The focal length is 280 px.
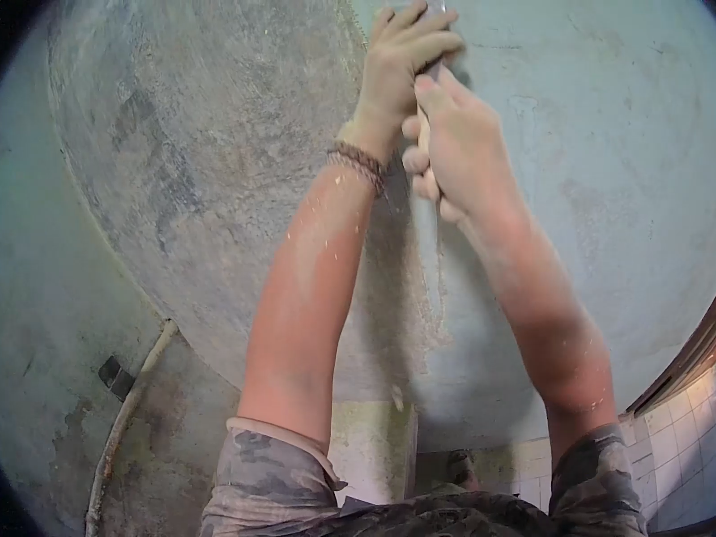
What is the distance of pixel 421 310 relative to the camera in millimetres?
448

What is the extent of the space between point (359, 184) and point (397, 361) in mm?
446

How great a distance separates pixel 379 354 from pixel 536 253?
0.453 metres

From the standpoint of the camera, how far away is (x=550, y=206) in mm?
286

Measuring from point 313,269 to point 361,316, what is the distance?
0.961 feet

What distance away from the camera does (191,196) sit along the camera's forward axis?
365 millimetres

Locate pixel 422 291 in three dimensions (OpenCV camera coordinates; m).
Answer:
(0.100, 0.035, 0.419)

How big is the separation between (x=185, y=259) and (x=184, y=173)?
186mm

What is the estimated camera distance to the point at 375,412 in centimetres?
70.2

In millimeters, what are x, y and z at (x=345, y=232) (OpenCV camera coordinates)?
(-10, -27, 210)

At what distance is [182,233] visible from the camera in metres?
0.417

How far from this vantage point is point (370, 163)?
0.212 m

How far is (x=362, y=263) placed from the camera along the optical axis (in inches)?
15.70

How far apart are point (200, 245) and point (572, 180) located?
1.902 ft

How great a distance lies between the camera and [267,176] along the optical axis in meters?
0.330

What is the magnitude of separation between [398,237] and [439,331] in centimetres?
21.1

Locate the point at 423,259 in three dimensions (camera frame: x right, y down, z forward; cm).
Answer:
(9.2, -1.3, 38.1)

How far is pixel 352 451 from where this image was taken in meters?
0.631
